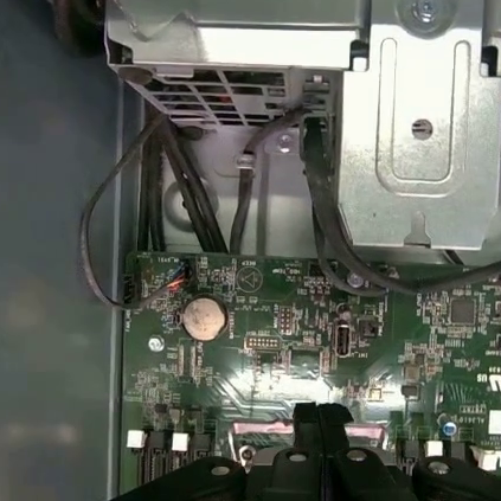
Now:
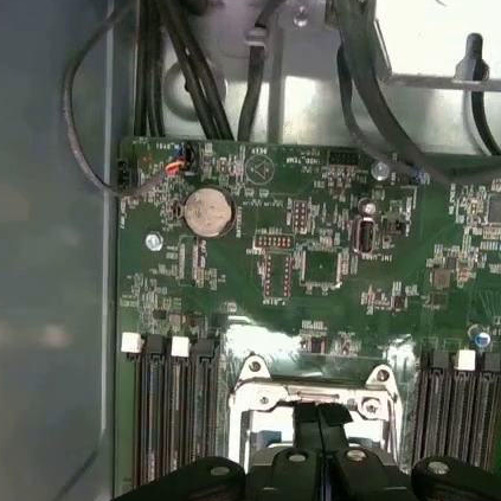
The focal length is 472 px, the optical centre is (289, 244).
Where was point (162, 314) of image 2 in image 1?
[163, 408]
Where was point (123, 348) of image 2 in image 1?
[128, 445]
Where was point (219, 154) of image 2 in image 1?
[214, 266]
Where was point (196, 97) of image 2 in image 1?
[192, 213]
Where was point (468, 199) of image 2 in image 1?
[433, 303]
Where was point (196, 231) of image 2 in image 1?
[193, 335]
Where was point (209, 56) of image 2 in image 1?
[203, 175]
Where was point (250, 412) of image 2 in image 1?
hidden
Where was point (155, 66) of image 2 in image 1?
[157, 186]
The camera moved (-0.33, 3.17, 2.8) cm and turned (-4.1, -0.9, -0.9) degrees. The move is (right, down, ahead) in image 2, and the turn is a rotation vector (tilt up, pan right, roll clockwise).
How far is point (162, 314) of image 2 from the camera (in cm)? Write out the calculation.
In image 1: (163, 408)
Lens distortion: small
With the camera's turn undone = (163, 408) rotated by (4.1, 0.9, 0.9) degrees = (171, 369)
Parallax in y = 369 − 314 = 55 px
Pixels from centre = 369 − 244 = 125 px
Depth = (focal length × move down − pixels from centre × move ahead) / parallax = (472 × 3.17 − 125 × 2.8) / 55 = (1496.24 − 350) / 55 = 1146.24 / 55 = 20.8 cm
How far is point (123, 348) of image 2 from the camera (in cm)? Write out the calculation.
In image 1: (128, 445)
Lens distortion: small
With the camera's turn undone = (128, 445) rotated by (4.1, 0.9, 0.9) degrees = (138, 403)
Parallax in y = 403 − 348 = 55 px
Pixels from centre = 403 − 244 = 159 px
Depth = (focal length × move down − pixels from centre × move ahead) / parallax = (472 × 3.17 − 159 × 2.8) / 55 = (1496.24 − 445.2) / 55 = 1051.04 / 55 = 19.1 cm
